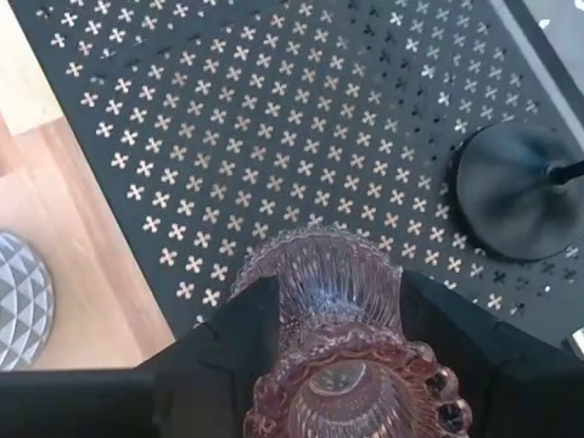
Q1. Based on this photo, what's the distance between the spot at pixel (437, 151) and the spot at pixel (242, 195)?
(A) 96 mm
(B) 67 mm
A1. A

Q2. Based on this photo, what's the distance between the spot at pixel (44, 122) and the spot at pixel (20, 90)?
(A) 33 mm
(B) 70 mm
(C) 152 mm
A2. A

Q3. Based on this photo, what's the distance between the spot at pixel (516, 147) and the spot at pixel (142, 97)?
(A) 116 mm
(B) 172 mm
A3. B

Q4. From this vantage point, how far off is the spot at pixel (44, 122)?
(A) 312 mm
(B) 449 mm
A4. A

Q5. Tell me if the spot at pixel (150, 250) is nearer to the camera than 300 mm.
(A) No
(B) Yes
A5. B

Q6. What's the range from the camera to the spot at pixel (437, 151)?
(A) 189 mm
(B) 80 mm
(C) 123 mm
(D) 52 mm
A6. A

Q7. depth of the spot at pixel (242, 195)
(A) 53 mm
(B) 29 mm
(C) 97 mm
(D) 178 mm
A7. D

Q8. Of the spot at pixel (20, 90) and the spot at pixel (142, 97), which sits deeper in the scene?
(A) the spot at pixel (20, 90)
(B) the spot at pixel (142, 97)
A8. A

